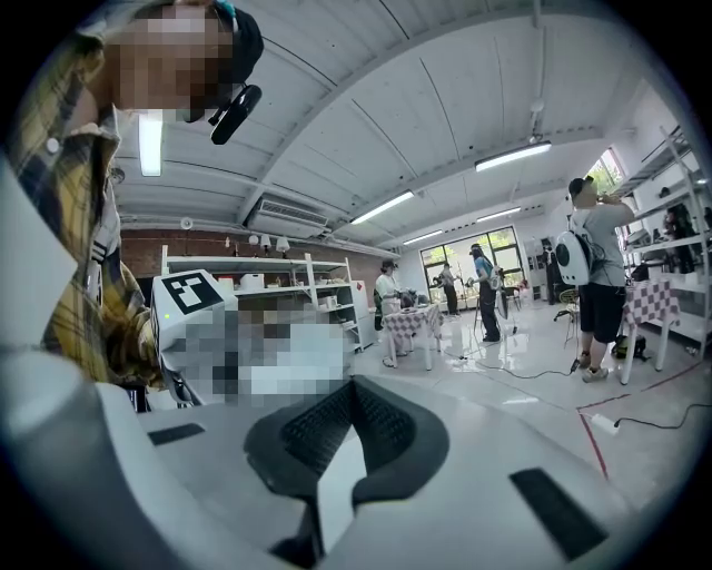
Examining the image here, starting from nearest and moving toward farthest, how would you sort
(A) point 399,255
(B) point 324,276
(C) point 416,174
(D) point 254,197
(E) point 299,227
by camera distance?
(D) point 254,197 < (C) point 416,174 < (E) point 299,227 < (B) point 324,276 < (A) point 399,255

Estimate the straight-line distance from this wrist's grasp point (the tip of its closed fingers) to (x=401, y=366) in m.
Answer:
2.538

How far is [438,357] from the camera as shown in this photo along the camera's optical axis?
7.506 feet

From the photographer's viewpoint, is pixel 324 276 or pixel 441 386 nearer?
pixel 441 386

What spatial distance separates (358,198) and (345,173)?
735 mm

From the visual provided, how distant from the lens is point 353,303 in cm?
338.7

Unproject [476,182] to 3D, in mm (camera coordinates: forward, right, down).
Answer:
(2449, 2304, -2108)

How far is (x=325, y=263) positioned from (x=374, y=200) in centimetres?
148.2

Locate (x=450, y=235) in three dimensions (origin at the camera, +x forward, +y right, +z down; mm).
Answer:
(4922, 3086, -1873)

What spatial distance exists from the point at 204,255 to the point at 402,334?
3.039 m

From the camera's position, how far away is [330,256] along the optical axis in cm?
388.6

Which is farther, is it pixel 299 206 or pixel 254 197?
pixel 299 206

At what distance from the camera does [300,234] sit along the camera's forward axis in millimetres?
3080

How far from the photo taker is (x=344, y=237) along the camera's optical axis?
438.3cm

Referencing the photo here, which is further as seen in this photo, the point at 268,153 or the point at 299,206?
the point at 299,206

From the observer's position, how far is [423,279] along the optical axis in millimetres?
5303

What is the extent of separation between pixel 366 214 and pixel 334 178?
79.1 cm

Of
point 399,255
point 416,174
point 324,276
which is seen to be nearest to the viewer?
point 416,174

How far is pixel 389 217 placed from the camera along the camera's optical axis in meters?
3.702

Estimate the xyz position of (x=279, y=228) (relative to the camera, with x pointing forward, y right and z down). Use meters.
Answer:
(2.696, -1.328, -1.120)

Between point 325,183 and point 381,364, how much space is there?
295.1cm

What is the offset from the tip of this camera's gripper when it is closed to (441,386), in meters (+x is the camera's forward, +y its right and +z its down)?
(1.453, 0.927, 0.961)

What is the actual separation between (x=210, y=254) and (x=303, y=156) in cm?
189.3

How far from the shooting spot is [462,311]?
5.026 m

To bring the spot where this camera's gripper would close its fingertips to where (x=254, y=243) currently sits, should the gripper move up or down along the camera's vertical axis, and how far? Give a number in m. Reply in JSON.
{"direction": "up", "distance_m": 0.737}

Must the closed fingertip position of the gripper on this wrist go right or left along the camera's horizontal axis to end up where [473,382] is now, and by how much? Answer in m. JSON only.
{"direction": "right", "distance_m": 1.251}

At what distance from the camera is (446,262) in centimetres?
506.3
